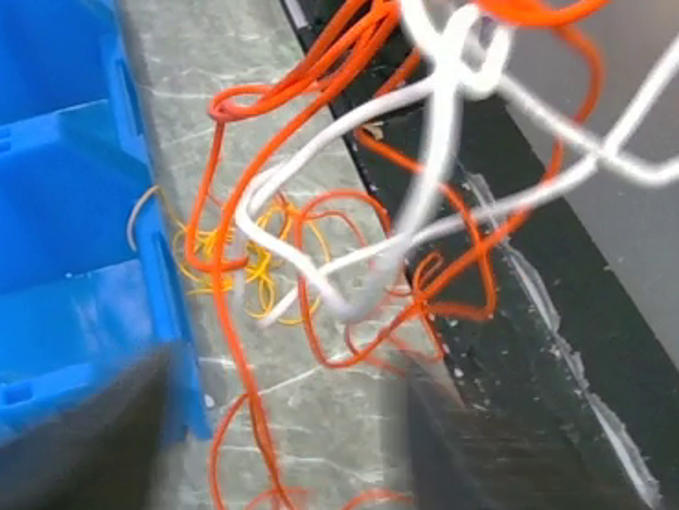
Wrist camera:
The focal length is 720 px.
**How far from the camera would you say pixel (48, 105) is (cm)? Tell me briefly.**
From the lens, pixel (48, 105) is about 52.4 cm away.

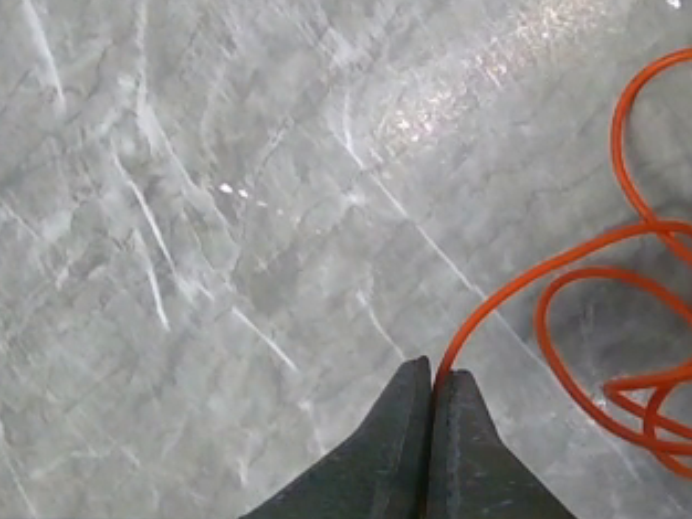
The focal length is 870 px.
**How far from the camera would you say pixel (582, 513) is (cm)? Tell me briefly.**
From the lens, pixel (582, 513) is about 18.1 cm away.

